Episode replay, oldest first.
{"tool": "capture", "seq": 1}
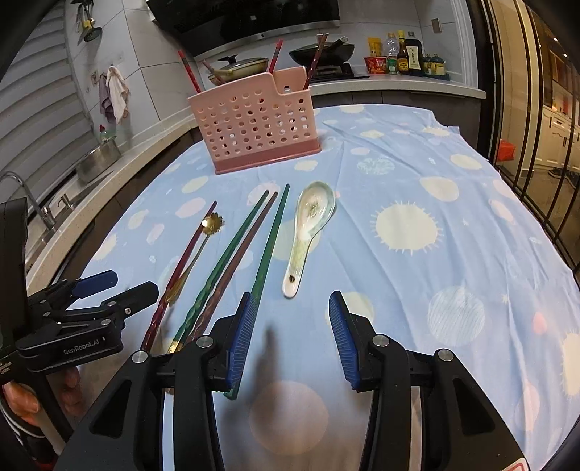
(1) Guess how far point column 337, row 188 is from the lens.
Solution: Maybe 24.9 cm.
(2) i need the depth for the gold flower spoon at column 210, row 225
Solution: The camera is 24.1 cm from the gold flower spoon at column 210, row 225.
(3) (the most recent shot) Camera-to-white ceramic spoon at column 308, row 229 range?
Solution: 20.8 cm from the camera.
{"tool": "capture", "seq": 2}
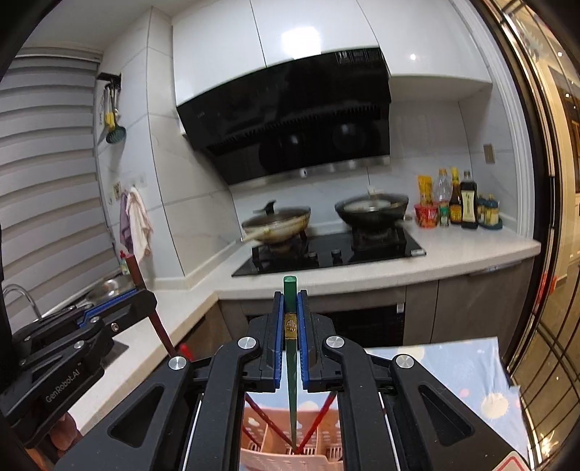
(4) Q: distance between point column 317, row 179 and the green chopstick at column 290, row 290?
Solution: roughly 111.1 cm
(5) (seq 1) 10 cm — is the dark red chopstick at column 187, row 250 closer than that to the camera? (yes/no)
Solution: no
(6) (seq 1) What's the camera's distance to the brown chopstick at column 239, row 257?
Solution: The camera is 20.3 cm from the brown chopstick at column 239, row 257.
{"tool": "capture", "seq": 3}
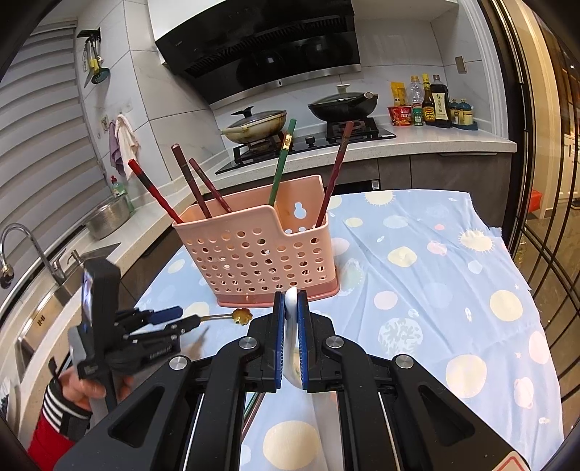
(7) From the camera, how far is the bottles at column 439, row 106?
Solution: 71.7 cm.
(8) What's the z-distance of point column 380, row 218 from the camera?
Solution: I'd estimate 40.4 cm.
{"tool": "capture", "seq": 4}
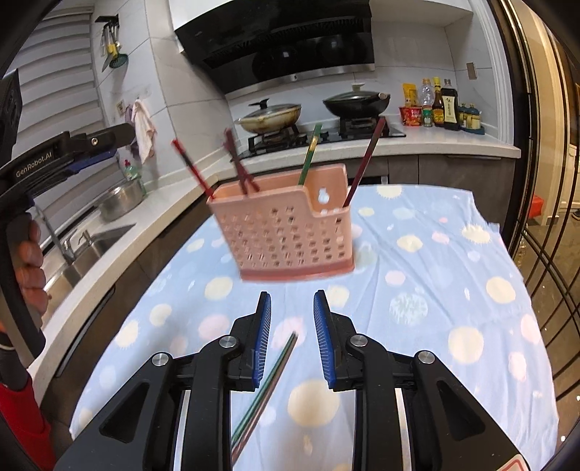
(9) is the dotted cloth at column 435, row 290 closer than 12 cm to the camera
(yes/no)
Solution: no
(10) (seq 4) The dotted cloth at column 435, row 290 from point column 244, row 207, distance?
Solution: Roughly 27.5 cm in a straight line.
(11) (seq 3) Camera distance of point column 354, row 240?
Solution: Close to 37.3 cm.
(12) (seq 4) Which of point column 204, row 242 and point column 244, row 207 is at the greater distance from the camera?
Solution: Point column 204, row 242 is deeper.
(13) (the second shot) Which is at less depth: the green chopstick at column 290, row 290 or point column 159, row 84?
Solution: The green chopstick at column 290, row 290 is closer.
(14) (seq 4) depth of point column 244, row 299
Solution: Depth: 32.3 cm.
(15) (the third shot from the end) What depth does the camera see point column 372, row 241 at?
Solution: I'd estimate 87.7 cm.
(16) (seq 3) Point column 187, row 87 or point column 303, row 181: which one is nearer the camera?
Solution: The closer one is point column 303, row 181.
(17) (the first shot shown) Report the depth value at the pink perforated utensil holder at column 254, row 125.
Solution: Approximately 29.9 cm.
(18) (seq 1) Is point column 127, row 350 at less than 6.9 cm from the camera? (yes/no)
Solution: no
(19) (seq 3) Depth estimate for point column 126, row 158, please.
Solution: Point column 126, row 158 sits about 73.2 cm away.
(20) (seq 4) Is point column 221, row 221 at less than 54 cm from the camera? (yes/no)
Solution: yes
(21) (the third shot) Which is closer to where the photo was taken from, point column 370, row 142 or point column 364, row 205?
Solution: It's point column 364, row 205.
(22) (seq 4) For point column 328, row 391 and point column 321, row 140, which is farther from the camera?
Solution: I think point column 321, row 140.
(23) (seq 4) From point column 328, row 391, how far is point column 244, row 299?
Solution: It comes to 18.2 cm.
